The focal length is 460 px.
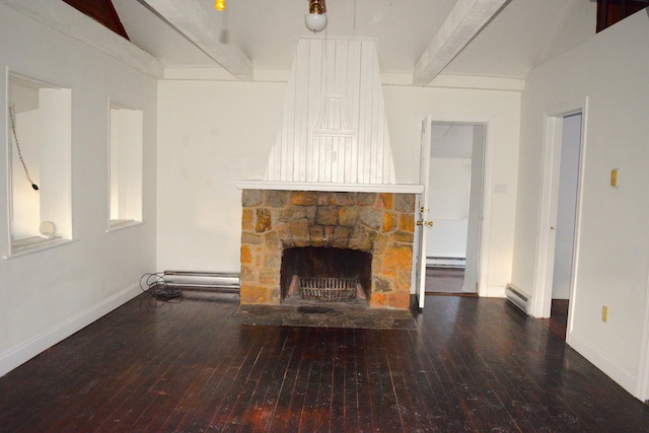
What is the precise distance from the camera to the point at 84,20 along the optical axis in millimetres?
3549

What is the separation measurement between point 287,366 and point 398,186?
1.91 metres

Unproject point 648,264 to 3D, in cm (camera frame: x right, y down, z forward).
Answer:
(198, 29, 282)

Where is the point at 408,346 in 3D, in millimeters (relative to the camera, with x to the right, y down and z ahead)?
(660, 1024, 3645)

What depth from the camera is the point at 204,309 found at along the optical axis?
4434mm

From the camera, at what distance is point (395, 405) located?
271 cm

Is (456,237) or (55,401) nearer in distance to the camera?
(55,401)

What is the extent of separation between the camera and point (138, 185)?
481 cm

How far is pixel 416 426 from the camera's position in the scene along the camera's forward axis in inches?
97.7

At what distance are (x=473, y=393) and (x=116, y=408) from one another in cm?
211

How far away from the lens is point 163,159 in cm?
518

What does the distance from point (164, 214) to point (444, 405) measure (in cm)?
374

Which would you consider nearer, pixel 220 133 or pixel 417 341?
pixel 417 341

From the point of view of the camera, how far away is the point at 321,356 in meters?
3.40

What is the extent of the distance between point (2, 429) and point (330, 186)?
282 cm

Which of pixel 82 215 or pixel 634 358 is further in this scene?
pixel 82 215

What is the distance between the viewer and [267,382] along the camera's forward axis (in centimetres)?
295

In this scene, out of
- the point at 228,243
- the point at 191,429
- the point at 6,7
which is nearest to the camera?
the point at 191,429

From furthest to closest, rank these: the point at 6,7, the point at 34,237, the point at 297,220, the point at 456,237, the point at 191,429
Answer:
1. the point at 456,237
2. the point at 297,220
3. the point at 34,237
4. the point at 6,7
5. the point at 191,429

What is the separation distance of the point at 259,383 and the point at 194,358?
0.64 meters

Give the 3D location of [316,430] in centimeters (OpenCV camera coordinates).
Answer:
(-4, 112, 241)

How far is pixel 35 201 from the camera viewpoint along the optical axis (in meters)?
4.56

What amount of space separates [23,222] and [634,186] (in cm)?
526
